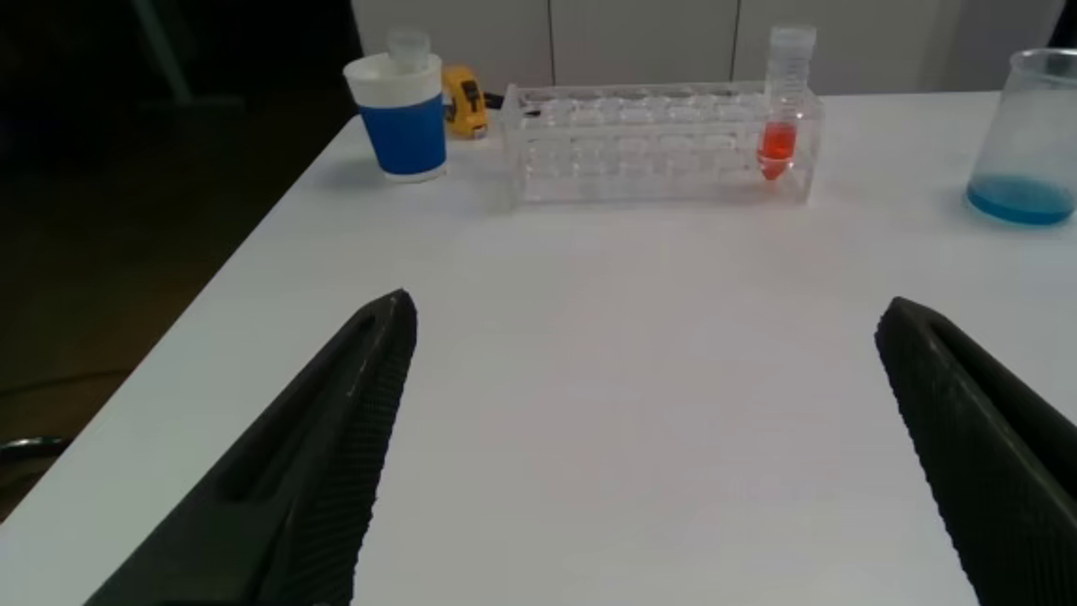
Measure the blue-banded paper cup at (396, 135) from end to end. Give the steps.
Real size ≈ 10.0 cm
Edge pixels: (391, 61), (400, 181)
Apparent size = √((400 − 391)² + (181 − 61)²) = 120 px
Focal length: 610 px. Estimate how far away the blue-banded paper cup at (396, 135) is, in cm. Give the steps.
Distance from the camera = focal length × real size ÷ apparent size = 610 × 10.0 ÷ 120 = 50.8 cm
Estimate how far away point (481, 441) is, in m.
0.29
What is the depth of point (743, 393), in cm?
31.5
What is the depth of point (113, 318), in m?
1.66
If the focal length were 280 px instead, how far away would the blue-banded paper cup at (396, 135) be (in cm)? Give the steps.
Distance from the camera = focal length × real size ÷ apparent size = 280 × 10.0 ÷ 120 = 23.3 cm
